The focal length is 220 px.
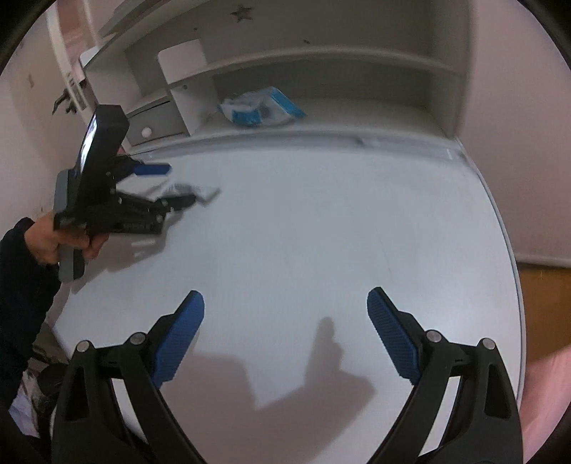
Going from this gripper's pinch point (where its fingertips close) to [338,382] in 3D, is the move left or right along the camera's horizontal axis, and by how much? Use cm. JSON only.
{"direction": "right", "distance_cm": 3.3}

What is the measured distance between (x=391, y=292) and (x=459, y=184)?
6.98 inches

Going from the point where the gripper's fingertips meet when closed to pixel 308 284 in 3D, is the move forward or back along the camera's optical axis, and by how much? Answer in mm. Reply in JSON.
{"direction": "forward", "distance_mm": 41}

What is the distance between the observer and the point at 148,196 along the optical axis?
28.6 centimetres

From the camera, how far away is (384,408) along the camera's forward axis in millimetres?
102

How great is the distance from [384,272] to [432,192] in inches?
4.75

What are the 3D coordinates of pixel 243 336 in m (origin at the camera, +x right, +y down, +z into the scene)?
(-0.034, 0.078, 0.152)

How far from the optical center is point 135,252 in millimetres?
222

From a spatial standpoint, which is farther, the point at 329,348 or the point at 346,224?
the point at 346,224

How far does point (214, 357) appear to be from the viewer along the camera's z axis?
14.3 centimetres

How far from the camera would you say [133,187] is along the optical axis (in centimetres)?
31.7

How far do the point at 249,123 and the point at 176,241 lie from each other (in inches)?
8.87

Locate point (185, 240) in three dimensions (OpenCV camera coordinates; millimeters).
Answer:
(-111, 7, 219)

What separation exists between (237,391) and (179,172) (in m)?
0.310

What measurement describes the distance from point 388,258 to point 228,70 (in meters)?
0.333

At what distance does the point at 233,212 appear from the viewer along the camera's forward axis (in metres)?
0.231

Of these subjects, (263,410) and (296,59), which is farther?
(296,59)

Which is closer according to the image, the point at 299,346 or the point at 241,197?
the point at 299,346

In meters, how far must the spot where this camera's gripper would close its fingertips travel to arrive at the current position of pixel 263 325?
0.046

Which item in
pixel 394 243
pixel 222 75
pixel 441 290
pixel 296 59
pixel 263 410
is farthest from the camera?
pixel 222 75

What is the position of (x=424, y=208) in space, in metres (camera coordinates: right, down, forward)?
(0.142, -0.027, 0.194)

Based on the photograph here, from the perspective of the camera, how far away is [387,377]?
116 millimetres

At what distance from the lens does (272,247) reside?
197 mm

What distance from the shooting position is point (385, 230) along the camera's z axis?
18.8 centimetres

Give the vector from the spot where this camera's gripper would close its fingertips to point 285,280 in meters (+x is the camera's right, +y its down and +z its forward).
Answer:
(-0.003, 0.001, 0.047)

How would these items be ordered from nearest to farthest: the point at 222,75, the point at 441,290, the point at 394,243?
1. the point at 441,290
2. the point at 394,243
3. the point at 222,75

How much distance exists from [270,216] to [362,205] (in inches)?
3.65
